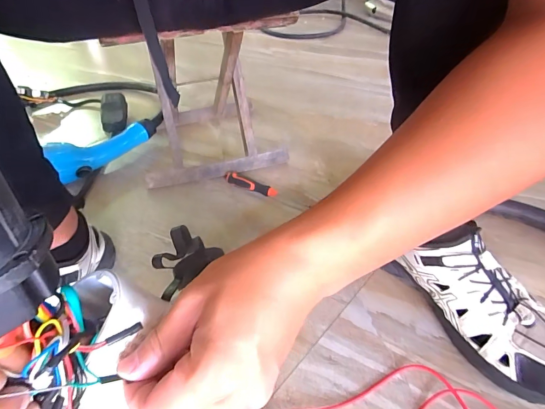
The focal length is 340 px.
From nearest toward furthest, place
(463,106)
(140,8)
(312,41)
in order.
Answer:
(463,106) < (140,8) < (312,41)

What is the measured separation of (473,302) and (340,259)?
0.857 ft

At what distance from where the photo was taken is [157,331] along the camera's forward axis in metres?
0.20

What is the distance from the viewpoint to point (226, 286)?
0.19m

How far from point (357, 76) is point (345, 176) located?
613 millimetres

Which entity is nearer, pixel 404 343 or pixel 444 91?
pixel 444 91

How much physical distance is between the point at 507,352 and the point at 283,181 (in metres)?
0.39

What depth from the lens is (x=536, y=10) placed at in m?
0.18

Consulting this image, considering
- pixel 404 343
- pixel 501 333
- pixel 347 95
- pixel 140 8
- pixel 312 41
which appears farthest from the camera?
pixel 312 41

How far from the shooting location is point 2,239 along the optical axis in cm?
13.5

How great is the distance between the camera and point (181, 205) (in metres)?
0.59

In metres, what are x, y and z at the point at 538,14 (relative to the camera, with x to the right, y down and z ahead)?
(0.134, -0.097, 0.177)

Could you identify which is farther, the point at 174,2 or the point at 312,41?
the point at 312,41

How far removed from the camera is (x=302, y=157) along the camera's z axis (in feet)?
2.26

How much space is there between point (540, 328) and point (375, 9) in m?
1.42

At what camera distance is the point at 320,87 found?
89.0 centimetres

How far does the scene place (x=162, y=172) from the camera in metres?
0.61

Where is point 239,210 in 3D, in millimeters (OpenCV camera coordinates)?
(-59, 9, 586)

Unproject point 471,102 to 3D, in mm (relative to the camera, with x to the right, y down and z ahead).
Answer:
(114, -60, 202)

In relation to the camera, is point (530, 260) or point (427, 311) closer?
point (427, 311)

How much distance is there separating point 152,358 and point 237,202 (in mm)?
412

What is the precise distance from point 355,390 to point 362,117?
0.59m

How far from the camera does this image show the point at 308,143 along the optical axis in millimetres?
737
